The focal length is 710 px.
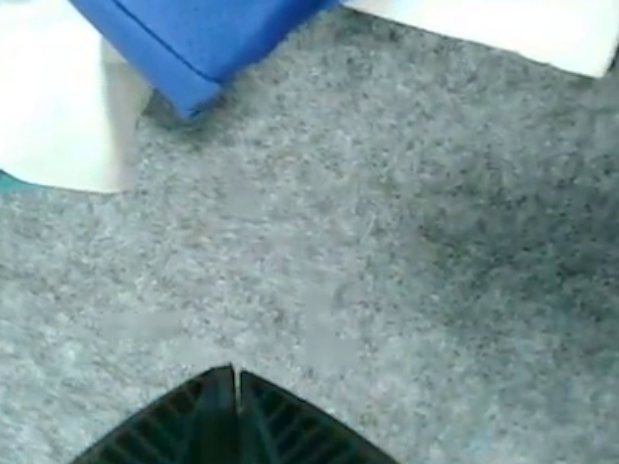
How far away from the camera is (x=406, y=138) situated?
6.99 inches

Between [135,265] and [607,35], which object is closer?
[607,35]

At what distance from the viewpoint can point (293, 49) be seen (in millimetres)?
181

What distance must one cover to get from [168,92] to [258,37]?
0.019 meters

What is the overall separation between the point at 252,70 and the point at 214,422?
99mm

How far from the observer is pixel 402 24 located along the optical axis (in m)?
0.175

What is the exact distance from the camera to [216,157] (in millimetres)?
188

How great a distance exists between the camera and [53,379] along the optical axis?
0.203 metres

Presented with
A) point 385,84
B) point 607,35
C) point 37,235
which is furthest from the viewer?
point 37,235

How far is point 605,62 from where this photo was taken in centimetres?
16.0

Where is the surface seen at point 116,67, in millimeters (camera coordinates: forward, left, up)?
(132, 36, 30)

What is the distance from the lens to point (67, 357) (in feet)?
0.661

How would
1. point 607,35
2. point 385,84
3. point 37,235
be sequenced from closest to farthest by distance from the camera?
1. point 607,35
2. point 385,84
3. point 37,235

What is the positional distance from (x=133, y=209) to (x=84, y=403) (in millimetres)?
58

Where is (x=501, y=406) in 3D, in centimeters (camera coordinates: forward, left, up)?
(17.8, -4.7, -4.3)

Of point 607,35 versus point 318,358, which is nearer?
point 607,35

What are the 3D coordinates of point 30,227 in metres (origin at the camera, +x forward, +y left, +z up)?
(0.200, 0.079, 0.001)

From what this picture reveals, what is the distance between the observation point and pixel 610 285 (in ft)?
0.561

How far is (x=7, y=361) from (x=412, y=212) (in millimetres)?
125

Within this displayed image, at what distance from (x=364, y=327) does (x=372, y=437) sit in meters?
0.030

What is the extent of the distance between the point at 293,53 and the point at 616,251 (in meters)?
0.091

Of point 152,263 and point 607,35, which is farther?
point 152,263

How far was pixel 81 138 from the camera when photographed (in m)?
0.138
